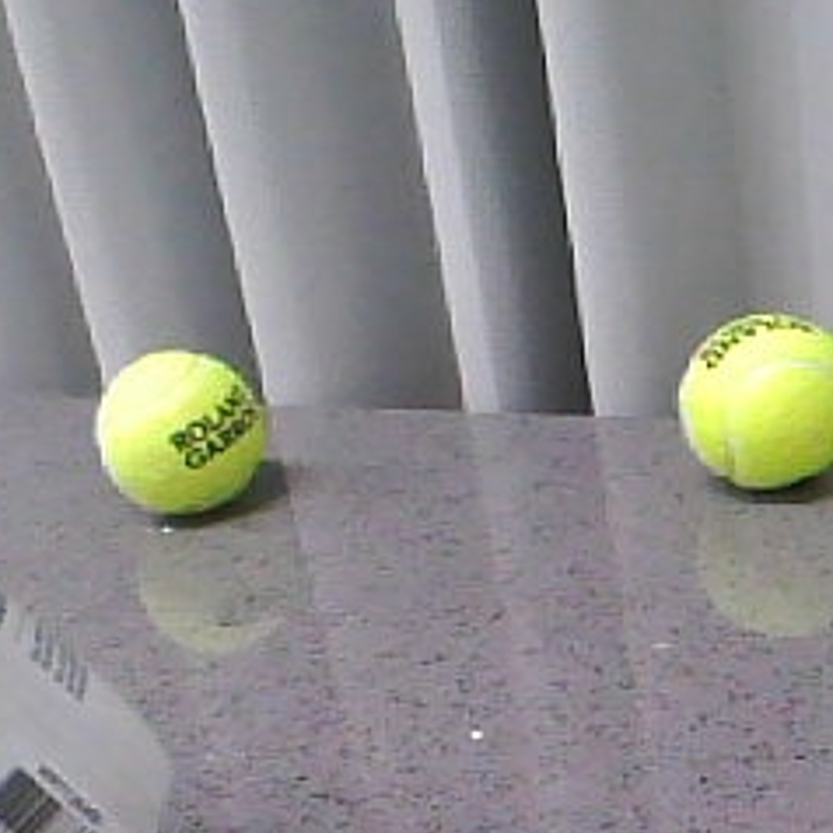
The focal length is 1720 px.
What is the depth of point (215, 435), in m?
0.698
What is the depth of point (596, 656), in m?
0.568
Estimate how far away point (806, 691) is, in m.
0.529
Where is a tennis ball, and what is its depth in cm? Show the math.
Location: (183, 421)
Edge pixels: (96, 432), (264, 432)
Size in the image = 264 - 96 = 168 px
True size ~ 6.7 cm
Depth = focal length * true size / size in the image = 1720 * 6.7 / 168 = 68.6 cm
